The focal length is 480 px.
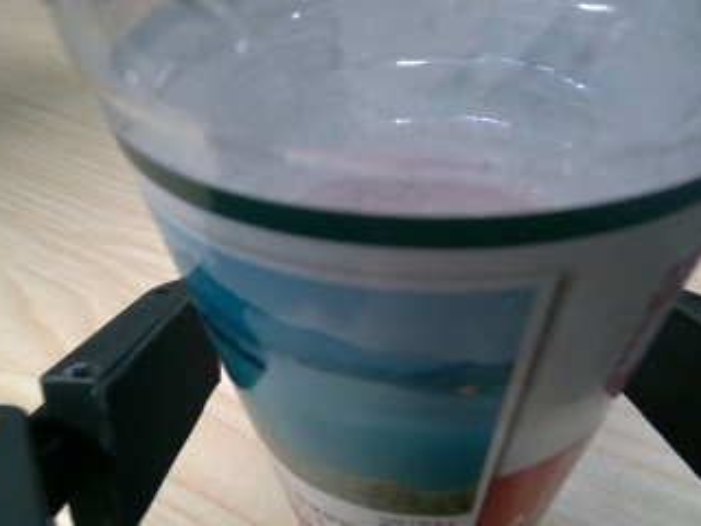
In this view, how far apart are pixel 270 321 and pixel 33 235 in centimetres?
24.3

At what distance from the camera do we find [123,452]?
0.210 ft

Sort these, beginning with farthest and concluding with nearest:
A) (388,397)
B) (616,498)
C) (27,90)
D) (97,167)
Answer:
(27,90)
(97,167)
(616,498)
(388,397)

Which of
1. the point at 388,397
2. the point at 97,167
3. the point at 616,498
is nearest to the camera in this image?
the point at 388,397

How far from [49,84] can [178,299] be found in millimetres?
355

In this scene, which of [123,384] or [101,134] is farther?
[101,134]

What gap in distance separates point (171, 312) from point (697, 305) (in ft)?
0.275

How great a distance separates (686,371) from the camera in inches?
2.82

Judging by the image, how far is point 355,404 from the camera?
37 millimetres

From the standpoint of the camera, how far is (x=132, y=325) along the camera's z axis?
0.074 m

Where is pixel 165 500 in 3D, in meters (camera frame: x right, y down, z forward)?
(-0.054, 0.070, 0.142)

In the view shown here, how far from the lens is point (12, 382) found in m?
0.176

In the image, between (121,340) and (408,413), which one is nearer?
(408,413)

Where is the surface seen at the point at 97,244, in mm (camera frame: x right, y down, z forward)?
(-116, -9, 223)

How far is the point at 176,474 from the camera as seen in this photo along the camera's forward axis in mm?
146

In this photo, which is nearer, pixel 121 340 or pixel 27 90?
pixel 121 340

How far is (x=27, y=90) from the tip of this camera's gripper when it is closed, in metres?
0.361

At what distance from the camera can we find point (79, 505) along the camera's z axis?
0.064m

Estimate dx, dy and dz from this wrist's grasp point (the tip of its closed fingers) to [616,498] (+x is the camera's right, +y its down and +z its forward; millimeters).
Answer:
(60, 59, 16)

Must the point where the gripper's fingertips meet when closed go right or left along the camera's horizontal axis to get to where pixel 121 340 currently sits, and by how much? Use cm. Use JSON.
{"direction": "left", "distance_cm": 4.6}

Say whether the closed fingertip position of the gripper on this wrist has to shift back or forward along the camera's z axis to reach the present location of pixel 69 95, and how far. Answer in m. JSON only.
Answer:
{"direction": "forward", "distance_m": 0.225}

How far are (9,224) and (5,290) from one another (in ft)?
0.158

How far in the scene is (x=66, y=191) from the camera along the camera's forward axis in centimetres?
25.5

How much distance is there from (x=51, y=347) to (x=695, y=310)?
0.203 m

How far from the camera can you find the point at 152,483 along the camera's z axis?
0.235 ft

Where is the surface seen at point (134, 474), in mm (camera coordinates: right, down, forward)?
(-30, 29, 67)

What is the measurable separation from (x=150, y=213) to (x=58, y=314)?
0.209 ft
